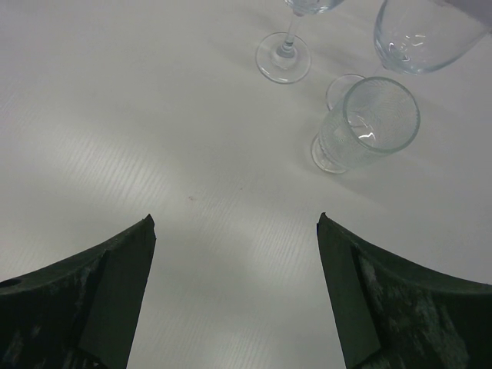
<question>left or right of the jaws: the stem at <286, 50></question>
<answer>Right!</answer>
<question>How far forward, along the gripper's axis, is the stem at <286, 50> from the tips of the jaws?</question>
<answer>28.2 cm or so.</answer>
